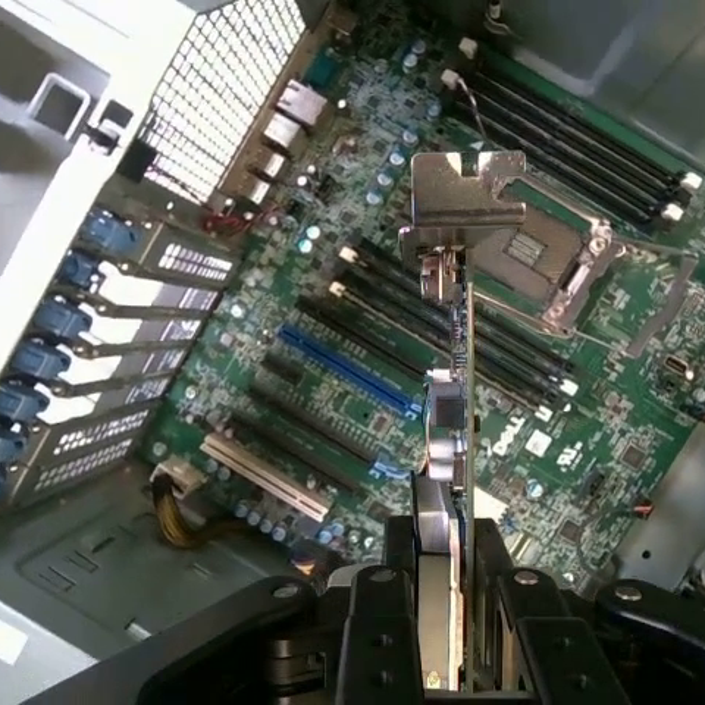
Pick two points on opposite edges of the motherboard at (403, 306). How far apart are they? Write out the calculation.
Actual size ≈ 28.8 cm
Edge pixels: (250, 218), (673, 460)
Apparent size = √((673 − 250)² + (460 − 218)²) = 487 px
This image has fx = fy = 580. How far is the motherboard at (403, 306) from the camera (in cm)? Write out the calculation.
Distance from the camera = focal length × actual size / apparent size = 580 × 28.8 / 487 = 34.3 cm
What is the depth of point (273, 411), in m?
0.352
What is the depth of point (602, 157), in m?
0.331
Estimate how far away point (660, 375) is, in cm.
33.8
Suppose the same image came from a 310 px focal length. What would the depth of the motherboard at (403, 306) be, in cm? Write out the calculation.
Distance from the camera = focal length × actual size / apparent size = 310 × 28.8 / 487 = 18.3 cm
